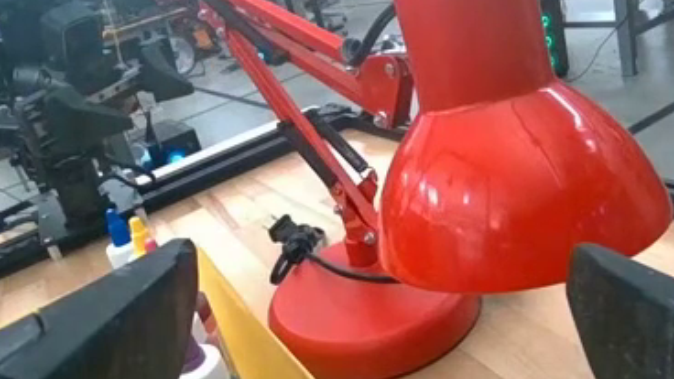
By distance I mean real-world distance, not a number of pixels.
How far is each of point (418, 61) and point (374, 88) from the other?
0.09 m

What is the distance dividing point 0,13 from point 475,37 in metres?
0.53

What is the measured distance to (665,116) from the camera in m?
2.58

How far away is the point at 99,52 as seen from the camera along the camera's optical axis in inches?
23.02

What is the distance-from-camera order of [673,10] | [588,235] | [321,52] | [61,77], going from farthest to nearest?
1. [673,10]
2. [61,77]
3. [321,52]
4. [588,235]

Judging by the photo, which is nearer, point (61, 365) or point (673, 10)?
point (61, 365)

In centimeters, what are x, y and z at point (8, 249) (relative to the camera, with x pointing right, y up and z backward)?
(-40.7, -7.5, -72.8)

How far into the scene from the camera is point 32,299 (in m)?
0.62

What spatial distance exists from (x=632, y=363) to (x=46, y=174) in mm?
702

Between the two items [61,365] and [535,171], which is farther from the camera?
[535,171]

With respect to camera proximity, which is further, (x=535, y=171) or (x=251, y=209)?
(x=251, y=209)

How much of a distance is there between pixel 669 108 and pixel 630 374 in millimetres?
2936

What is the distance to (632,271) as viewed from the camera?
92 millimetres

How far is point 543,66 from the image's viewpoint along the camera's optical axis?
0.759ft

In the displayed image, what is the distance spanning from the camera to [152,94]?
628mm

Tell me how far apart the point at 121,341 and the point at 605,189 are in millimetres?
186

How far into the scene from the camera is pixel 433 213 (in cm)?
23.0

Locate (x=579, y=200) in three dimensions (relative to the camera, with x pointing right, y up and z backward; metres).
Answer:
(0.087, -0.004, -0.212)

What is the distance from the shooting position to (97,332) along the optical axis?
2.76 inches

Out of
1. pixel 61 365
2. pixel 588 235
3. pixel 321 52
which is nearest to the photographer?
pixel 61 365

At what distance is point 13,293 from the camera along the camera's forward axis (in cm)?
65.4

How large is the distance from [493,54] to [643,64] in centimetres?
347.2

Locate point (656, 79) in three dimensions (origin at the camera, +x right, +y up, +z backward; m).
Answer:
(1.616, 0.556, -2.984)
